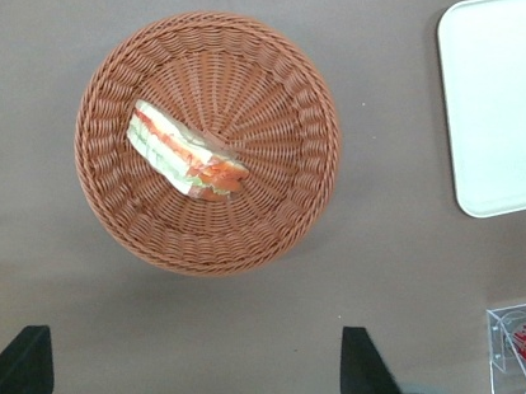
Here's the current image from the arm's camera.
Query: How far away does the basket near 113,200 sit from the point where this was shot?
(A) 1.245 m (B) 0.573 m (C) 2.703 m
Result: B
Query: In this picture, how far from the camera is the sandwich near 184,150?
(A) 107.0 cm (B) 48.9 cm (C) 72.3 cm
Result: B
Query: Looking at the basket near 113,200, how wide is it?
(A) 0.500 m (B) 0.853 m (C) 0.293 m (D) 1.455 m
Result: C
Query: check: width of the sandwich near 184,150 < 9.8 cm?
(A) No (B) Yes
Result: B
